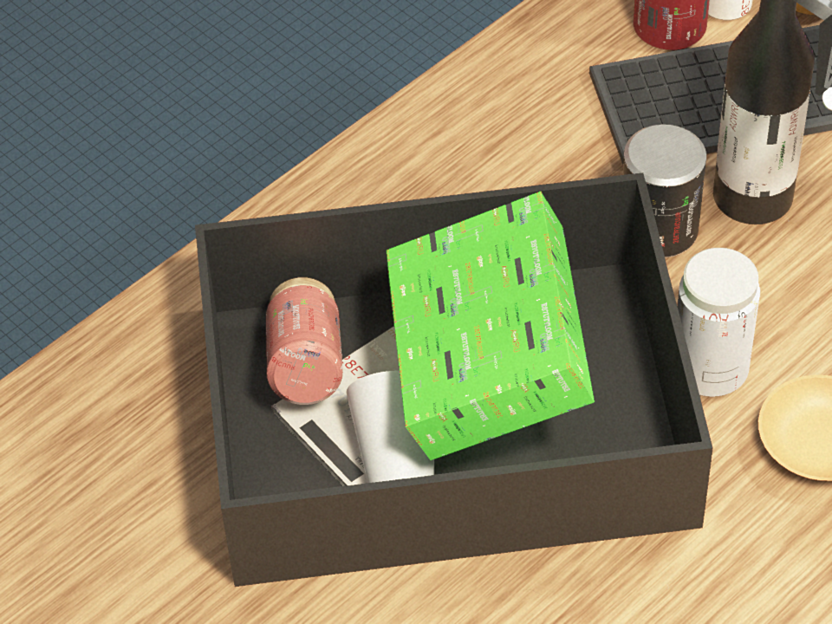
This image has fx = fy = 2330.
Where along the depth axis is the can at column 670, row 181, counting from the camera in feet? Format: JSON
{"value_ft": 6.8}

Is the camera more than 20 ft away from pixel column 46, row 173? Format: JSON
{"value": false}

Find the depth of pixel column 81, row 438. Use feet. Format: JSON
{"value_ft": 6.7}

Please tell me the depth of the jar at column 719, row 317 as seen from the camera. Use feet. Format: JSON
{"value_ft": 6.5}

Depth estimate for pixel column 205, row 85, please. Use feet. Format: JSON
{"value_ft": 11.4}

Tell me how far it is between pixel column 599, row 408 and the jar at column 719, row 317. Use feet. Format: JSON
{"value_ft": 0.5}

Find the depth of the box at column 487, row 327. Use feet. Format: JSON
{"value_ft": 6.3}

